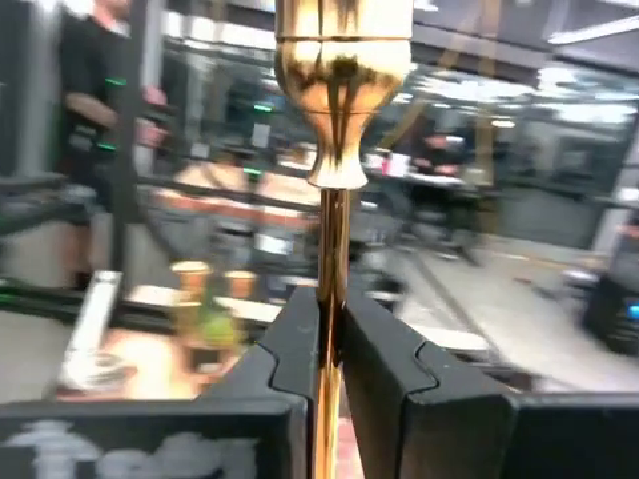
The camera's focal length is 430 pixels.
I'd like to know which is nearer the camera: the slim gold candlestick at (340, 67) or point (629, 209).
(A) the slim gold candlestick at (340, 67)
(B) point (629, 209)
A
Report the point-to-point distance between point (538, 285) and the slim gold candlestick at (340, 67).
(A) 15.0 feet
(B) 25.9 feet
A
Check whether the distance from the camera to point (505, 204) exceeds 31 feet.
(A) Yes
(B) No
B
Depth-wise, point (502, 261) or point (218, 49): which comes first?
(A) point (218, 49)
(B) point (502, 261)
A
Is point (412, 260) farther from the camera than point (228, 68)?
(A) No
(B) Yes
B
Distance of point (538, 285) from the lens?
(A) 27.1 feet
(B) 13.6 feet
B
